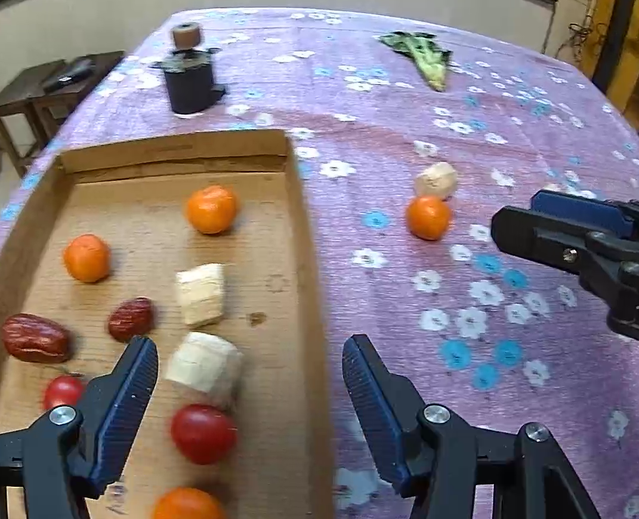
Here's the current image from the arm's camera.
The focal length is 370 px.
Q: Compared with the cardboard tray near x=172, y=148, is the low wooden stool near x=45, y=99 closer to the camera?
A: No
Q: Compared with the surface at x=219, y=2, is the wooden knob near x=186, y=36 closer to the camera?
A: Yes
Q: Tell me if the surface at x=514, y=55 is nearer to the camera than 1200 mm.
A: Yes
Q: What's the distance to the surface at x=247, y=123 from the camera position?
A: 34.2 cm
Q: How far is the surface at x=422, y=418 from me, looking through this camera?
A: 7.9 cm
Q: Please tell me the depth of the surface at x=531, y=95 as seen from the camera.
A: 47.3 cm
